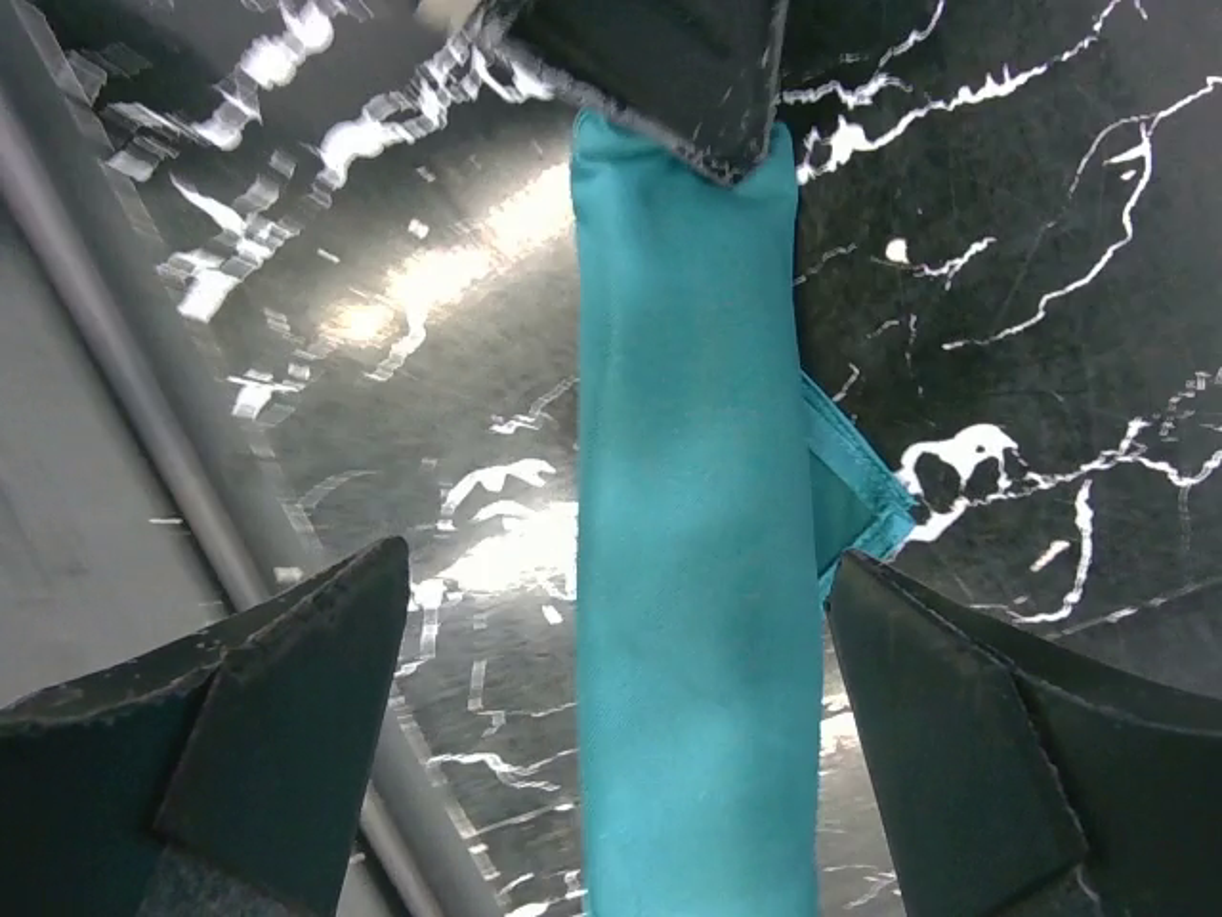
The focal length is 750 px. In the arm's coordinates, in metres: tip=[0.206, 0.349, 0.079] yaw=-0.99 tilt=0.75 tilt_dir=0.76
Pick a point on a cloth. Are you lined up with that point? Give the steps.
Cloth: at (707, 549)
Where the gripper would land if lowered vertically: (632, 531)
Gap right in the picture ≈ 0.018 m
Gap up in the picture ≈ -0.004 m
Picture right, in the arm's axes = (cos(yaw), sin(yaw)) = (cos(-0.99), sin(-0.99)) = (0.549, -0.836)
Picture up, in the arm's axes = (-sin(yaw), cos(yaw)) = (0.836, 0.549)
Move = gap right × picture right + gap up × picture up = 0.018 × (0.549, -0.836) + (-0.004) × (0.836, 0.549) = (0.007, -0.017) m
Target = tip + move = (0.206, 0.349) + (0.007, -0.017) = (0.213, 0.332) m
Distance to move = √(0.007² + (-0.017)²) = 0.018 m
Lined up (within 0.02 m)? 0.018 < 0.02, so yes
